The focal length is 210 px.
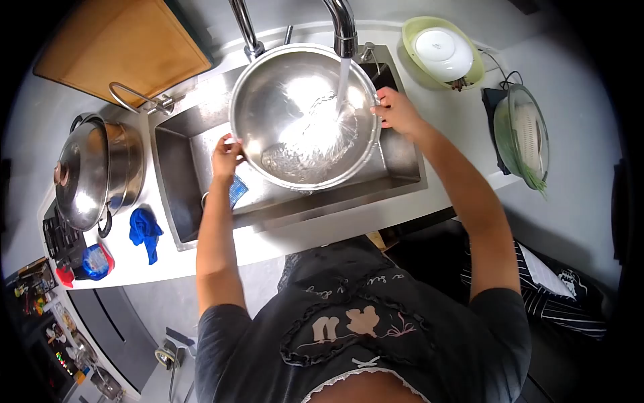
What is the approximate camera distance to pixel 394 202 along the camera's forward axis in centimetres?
52.2

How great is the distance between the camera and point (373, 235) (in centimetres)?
112.7

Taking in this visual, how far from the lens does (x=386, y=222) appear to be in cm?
52.3

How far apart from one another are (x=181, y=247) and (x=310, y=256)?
1.207 feet

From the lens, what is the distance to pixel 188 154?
622 millimetres

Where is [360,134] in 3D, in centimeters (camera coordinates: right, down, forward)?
(10.6, -17.4, 43.5)

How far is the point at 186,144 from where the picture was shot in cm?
61.7

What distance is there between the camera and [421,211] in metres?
0.52

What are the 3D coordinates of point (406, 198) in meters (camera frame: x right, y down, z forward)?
(0.254, -0.033, 0.519)

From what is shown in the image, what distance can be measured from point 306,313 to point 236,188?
52.3 cm

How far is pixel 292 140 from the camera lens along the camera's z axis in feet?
1.61

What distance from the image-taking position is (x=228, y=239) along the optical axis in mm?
357

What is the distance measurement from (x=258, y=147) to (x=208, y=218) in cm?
21.4

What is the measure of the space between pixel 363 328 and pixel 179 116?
77.1 centimetres

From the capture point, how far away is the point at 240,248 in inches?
21.14

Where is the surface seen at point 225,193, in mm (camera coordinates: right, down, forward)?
(-177, -36, 387)
